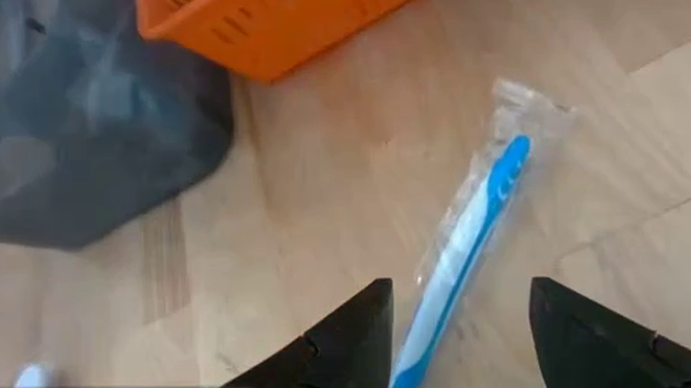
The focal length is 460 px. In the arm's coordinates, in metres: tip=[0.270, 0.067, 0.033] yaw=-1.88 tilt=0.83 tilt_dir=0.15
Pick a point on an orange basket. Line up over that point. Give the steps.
Orange basket: at (279, 2)
Where the gripper would land: (501, 315)
Error right in the picture ≈ -0.061 m
Error up in the picture ≈ 0.109 m
Picture right, in the arm's axes = (cos(yaw), sin(yaw)) = (cos(-1.88), sin(-1.88)) = (-0.304, -0.953)
Picture up, in the arm's axes = (-sin(yaw), cos(yaw)) = (0.953, -0.304)
Move = error right × picture right + error up × picture up = -0.061 × (-0.304, -0.953) + 0.109 × (0.953, -0.304) = (0.122, 0.025) m
Target = tip + move = (0.270, 0.067) + (0.122, 0.025) = (0.392, 0.092) m
Length of the move = √(0.122² + 0.025²) = 0.125 m
Lined up before moving (within 0.02 m)? 0.125 ≥ 0.02, so no
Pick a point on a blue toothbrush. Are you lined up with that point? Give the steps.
Blue toothbrush: at (459, 266)
Where the gripper would land: (501, 315)
Error right in the picture ≈ -0.010 m
Error up in the picture ≈ 0.014 m
Picture right, in the arm's axes = (cos(yaw), sin(yaw)) = (cos(-1.88), sin(-1.88)) = (-0.304, -0.953)
Picture up, in the arm's axes = (-sin(yaw), cos(yaw)) = (0.953, -0.304)
Move = error right × picture right + error up × picture up = -0.010 × (-0.304, -0.953) + 0.014 × (0.953, -0.304) = (0.016, 0.005) m
Target = tip + move = (0.270, 0.067) + (0.016, 0.005) = (0.286, 0.072) m
Length of the move = √(0.016² + 0.005²) = 0.017 m
Lined up (within 0.02 m)? 0.017 < 0.02, so yes
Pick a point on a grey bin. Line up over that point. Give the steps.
Grey bin: at (58, 116)
Where the gripper would land: (501, 315)
Error right in the picture ≈ -0.125 m
Error up in the picture ≈ 0.062 m
Picture right, in the arm's axes = (cos(yaw), sin(yaw)) = (cos(-1.88), sin(-1.88)) = (-0.304, -0.953)
Picture up, in the arm's axes = (-sin(yaw), cos(yaw)) = (0.953, -0.304)
Move = error right × picture right + error up × picture up = -0.125 × (-0.304, -0.953) + 0.062 × (0.953, -0.304) = (0.097, 0.100) m
Target = tip + move = (0.270, 0.067) + (0.097, 0.100) = (0.367, 0.167) m
Length of the move = √(0.097² + 0.100²) = 0.139 m
Lined up before moving (within 0.02 m)? 0.139 ≥ 0.02, so no
